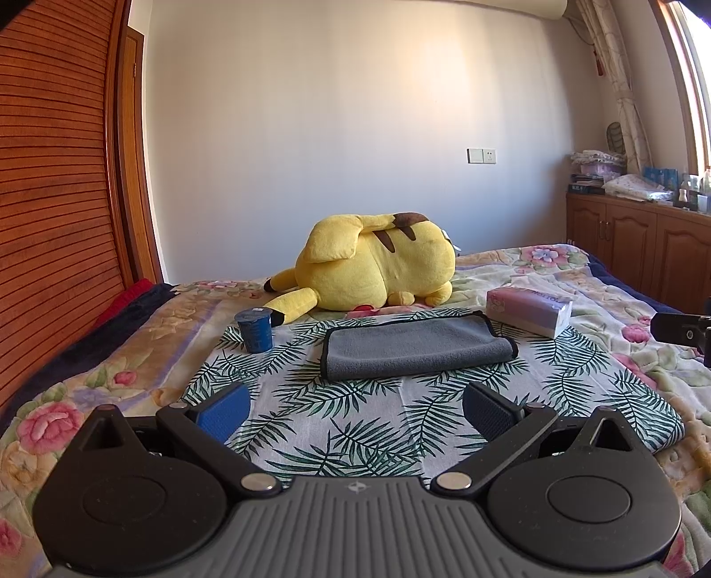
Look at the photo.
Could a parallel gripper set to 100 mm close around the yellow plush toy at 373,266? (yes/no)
No.
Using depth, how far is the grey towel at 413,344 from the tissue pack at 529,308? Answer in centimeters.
22.4 cm.
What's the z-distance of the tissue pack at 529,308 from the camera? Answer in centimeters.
53.7 cm.
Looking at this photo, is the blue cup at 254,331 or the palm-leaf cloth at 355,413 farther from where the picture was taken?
The blue cup.
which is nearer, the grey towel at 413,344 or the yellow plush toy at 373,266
The grey towel.
